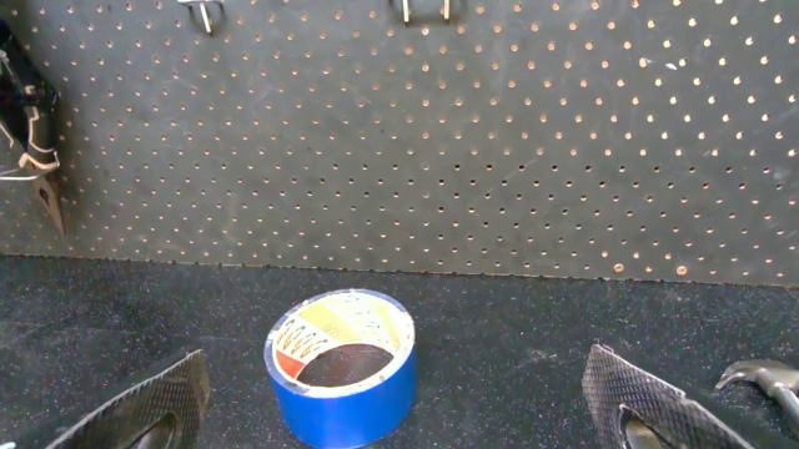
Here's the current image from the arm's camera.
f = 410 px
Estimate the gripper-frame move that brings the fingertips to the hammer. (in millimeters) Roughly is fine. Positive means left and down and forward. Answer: [-227, 123, 109]
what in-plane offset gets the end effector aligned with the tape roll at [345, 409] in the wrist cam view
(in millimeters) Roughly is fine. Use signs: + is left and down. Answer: [31, 122]
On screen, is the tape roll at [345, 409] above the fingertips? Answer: no
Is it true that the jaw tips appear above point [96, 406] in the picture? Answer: yes
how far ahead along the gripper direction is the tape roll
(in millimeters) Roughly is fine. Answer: 78
